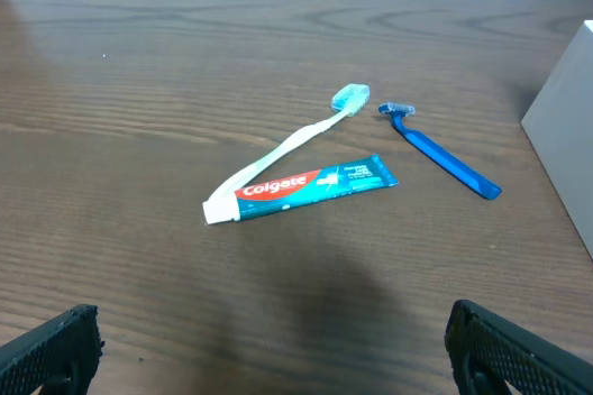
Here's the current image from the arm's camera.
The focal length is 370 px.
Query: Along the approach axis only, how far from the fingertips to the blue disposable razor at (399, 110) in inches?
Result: That'd be 10.0 inches.
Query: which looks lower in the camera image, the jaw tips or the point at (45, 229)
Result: The jaw tips are lower in the camera image.
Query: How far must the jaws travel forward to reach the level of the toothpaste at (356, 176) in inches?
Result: 7.2 inches in the pointing direction.
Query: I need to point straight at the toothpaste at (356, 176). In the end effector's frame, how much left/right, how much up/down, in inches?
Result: It's 2.7 inches to the right and 1.5 inches down in the gripper's frame.
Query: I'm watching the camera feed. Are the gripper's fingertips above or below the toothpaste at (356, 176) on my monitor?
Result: The gripper's fingertips appear below the toothpaste at (356, 176) in the 2D image.
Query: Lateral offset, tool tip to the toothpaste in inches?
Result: About 2.7 inches to the right.
